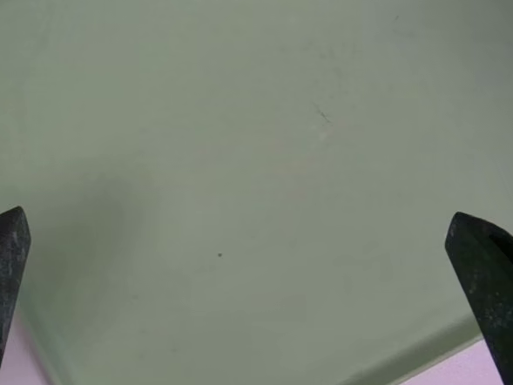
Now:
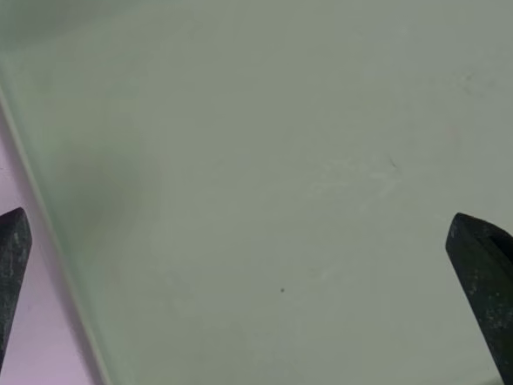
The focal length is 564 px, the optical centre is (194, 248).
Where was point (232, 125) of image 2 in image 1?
[149, 93]
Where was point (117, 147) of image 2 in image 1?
[34, 127]
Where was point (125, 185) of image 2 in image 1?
[47, 165]
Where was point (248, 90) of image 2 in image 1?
[163, 54]
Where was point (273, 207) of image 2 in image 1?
[200, 172]
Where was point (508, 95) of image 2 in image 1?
[437, 32]
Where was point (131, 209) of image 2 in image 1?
[54, 188]
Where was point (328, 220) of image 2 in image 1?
[259, 180]
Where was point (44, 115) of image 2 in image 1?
out of view
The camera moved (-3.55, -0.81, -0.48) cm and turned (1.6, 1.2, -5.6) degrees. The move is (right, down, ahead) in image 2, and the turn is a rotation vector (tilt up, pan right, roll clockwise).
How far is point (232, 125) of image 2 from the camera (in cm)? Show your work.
Match in image 1: (149, 93)
Lens distortion: small
Without the rotation = (149, 93) rotated by (-1.6, -1.2, 5.6) degrees = (152, 105)
Parallax in x = 152 − 232 = -80 px
Pixels from centre = 152 − 194 = -42 px
Depth = (focal length × move right − pixels from centre × move ahead) / parallax = (564 × (-3.55) − (-42) × (-0.48)) / (-80) = (-2002.2 − 20.16) / (-80) = -2022.36 / (-80) = 25.3 cm
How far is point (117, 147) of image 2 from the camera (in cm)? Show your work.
Match in image 1: (34, 127)
Lens distortion: small
Without the rotation = (34, 127) rotated by (-1.6, -1.2, 5.6) degrees = (34, 127)
Parallax in x = 34 − 117 = -83 px
Pixels from centre = 34 − 194 = -160 px
Depth = (focal length × move right − pixels from centre × move ahead) / parallax = (564 × (-3.55) − (-160) × (-0.48)) / (-83) = (-2002.2 − 76.8) / (-83) = -2079 / (-83) = 25.0 cm
